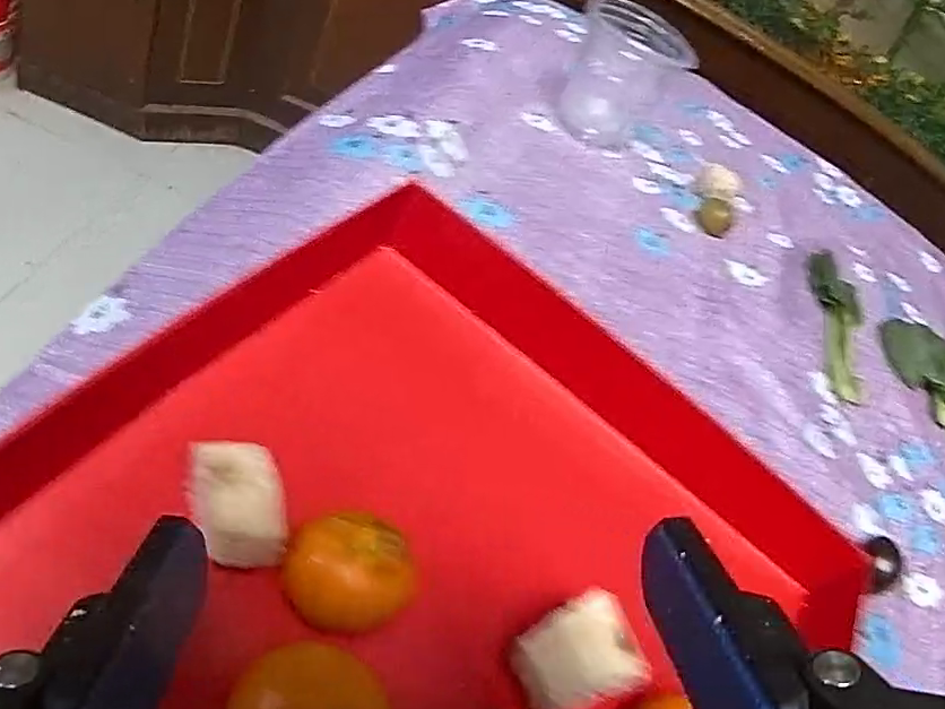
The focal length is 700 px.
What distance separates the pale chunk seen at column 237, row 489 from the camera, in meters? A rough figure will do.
~0.16 m
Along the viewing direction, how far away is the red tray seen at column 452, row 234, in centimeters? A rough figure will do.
~26 cm
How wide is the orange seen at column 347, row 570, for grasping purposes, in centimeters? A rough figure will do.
~3 cm
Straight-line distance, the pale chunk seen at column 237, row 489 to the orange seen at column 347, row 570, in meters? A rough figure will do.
~0.03 m
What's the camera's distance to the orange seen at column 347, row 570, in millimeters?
~158 mm
